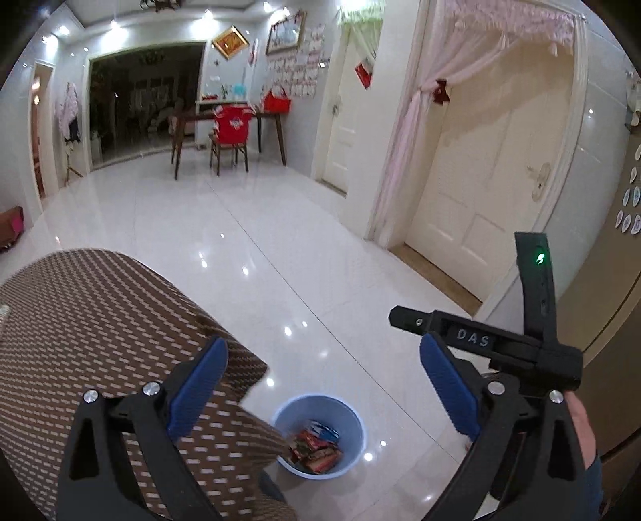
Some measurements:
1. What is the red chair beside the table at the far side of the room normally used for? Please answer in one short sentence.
It is normally used for sitting.
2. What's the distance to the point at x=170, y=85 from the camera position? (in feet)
approx. 10.1 feet
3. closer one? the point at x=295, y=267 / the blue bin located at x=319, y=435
the blue bin located at x=319, y=435
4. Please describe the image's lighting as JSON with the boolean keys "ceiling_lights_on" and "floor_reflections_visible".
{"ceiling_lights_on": true, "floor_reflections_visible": true}
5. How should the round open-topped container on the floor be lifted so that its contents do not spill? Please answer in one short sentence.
Grip it firmly by the rim and keep it upright while lifting.
